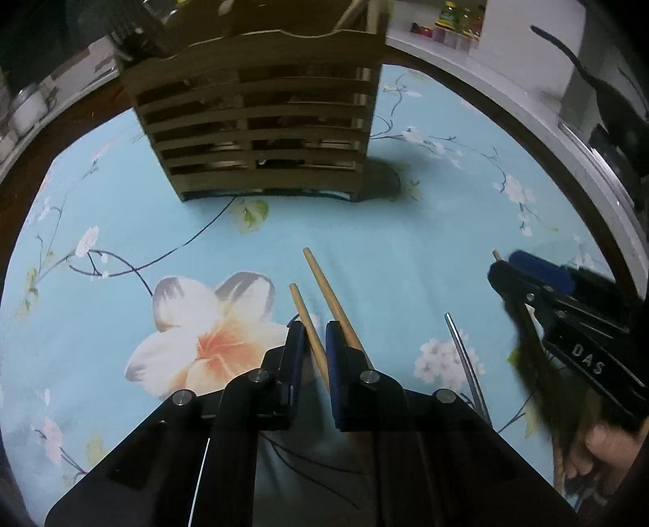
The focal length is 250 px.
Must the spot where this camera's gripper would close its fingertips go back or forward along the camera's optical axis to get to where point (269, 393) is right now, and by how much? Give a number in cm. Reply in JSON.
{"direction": "back", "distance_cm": 5.9}

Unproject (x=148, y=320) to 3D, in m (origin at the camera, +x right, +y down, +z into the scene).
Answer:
(-0.100, 0.033, 0.127)

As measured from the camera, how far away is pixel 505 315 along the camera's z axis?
12.9 centimetres

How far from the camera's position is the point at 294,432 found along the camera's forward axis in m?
0.102

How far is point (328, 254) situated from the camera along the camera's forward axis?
0.496ft

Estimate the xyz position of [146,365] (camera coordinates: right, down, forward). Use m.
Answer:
(-0.096, 0.057, 0.113)

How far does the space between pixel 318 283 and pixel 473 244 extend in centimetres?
11.9

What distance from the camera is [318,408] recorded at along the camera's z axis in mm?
108

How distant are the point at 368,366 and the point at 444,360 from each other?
2.48 inches

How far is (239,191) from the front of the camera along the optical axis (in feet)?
0.572

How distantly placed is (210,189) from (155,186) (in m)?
0.071

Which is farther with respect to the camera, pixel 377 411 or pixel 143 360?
pixel 143 360

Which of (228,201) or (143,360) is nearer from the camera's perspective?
(143,360)

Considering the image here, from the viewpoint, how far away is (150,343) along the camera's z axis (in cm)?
12.0

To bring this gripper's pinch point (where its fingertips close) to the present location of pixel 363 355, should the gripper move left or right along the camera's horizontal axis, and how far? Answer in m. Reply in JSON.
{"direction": "right", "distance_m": 0.020}

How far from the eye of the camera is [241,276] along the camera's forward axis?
0.470 feet

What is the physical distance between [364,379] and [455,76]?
0.571m

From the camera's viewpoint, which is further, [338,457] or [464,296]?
[464,296]

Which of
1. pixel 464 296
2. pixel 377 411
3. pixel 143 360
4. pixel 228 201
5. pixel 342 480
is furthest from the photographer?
pixel 228 201

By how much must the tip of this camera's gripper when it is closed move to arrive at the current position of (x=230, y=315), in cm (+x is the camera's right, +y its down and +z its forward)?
(-4.5, -0.8, 0.1)

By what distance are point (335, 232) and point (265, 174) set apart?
61mm

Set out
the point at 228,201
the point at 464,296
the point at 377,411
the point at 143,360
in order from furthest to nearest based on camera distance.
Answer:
the point at 228,201 → the point at 464,296 → the point at 143,360 → the point at 377,411

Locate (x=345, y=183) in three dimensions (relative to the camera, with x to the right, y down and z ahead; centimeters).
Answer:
(2.3, -5.6, 16.3)

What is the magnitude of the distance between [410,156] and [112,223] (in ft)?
0.909

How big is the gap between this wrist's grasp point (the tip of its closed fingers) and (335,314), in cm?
1.5

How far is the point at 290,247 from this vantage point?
6.05 inches

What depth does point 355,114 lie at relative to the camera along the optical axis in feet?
0.384
